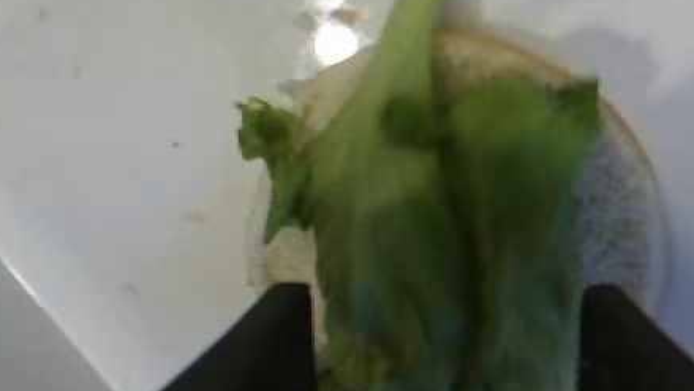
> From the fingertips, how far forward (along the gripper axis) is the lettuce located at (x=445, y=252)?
Around 15mm
